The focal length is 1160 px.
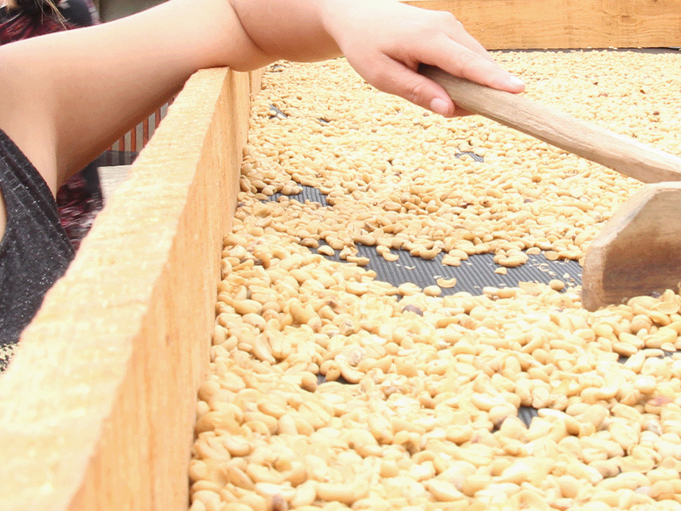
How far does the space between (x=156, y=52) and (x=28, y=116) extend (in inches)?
12.6

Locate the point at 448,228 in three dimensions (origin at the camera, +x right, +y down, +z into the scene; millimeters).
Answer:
(202, -51, 2138)

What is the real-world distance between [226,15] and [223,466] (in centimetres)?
113

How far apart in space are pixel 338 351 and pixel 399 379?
0.11 metres

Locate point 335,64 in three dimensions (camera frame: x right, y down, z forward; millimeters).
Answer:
(-23, -923, 5538)

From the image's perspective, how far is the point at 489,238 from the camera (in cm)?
208

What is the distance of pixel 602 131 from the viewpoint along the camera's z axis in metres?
1.95

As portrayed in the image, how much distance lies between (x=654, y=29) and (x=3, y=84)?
19.2 ft

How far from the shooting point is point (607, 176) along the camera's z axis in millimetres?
2599

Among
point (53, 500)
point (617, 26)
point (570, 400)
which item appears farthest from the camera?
point (617, 26)

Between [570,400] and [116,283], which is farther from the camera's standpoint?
[570,400]

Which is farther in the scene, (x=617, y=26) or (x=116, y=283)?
(x=617, y=26)

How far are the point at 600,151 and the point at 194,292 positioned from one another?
0.87 metres

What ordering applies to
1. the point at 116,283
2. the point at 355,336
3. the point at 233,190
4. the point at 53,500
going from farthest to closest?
the point at 233,190 → the point at 355,336 → the point at 116,283 → the point at 53,500

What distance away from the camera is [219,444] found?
45.4 inches

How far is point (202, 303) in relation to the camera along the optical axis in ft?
4.51

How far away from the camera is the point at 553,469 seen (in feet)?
3.78

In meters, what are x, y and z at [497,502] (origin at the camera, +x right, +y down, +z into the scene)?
(0.14, 0.22, 1.08)

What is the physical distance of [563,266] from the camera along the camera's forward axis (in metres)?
1.93

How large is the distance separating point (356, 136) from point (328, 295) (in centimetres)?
158

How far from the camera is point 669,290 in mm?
1656

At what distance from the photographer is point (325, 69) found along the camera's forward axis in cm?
531

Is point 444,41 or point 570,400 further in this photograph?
point 444,41
